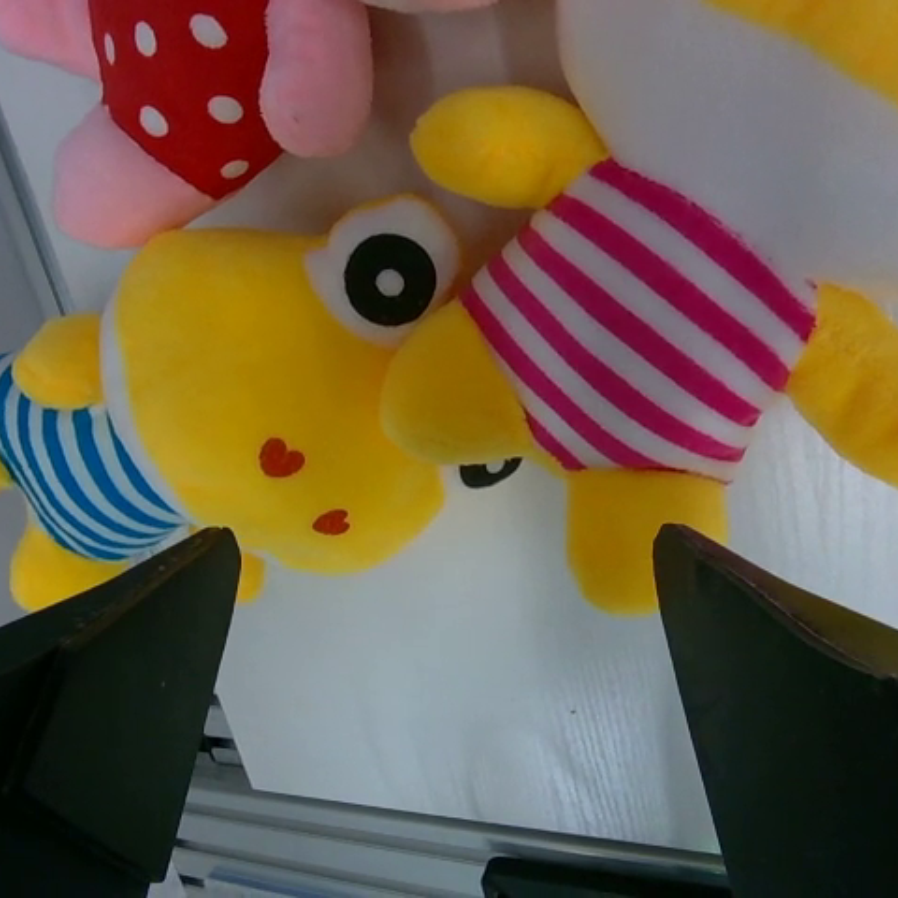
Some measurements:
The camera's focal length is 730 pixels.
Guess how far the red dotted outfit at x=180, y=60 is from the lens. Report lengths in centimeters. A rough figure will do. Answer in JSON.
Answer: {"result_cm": 18}
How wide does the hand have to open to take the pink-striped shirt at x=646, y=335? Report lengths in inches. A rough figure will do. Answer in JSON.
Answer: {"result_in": 3}
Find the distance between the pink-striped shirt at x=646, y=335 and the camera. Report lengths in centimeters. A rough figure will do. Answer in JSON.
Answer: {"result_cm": 16}
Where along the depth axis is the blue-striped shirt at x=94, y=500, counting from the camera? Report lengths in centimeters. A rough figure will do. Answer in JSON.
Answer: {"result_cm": 24}
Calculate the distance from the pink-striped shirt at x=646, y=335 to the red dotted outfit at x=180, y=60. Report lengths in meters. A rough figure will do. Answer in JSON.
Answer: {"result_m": 0.13}
